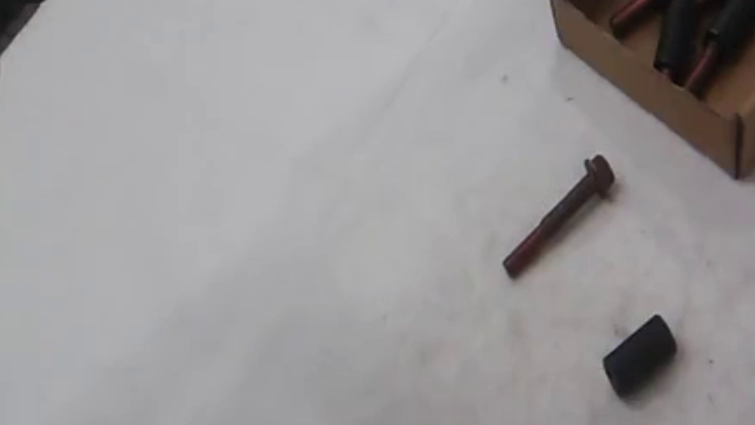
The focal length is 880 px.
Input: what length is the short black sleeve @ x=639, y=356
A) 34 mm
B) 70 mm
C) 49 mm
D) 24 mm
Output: A)
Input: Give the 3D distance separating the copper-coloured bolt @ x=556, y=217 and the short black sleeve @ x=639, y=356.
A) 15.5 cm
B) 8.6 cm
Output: B)
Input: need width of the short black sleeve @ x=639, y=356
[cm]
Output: 1.9 cm.
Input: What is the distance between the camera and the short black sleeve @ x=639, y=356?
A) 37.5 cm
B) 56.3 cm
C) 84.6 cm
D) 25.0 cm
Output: A)
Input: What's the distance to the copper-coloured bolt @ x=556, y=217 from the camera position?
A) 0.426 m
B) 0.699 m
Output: A)
